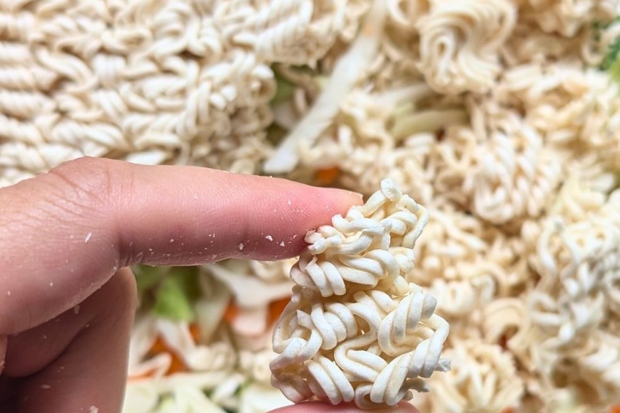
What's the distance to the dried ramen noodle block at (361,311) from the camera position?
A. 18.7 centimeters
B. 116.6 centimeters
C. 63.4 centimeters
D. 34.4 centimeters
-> A. 18.7 centimeters
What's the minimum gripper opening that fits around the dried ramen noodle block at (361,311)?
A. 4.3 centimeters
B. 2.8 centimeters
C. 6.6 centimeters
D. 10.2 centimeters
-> B. 2.8 centimeters
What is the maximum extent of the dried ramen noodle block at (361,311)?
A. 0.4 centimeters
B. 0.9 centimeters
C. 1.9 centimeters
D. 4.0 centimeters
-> D. 4.0 centimeters
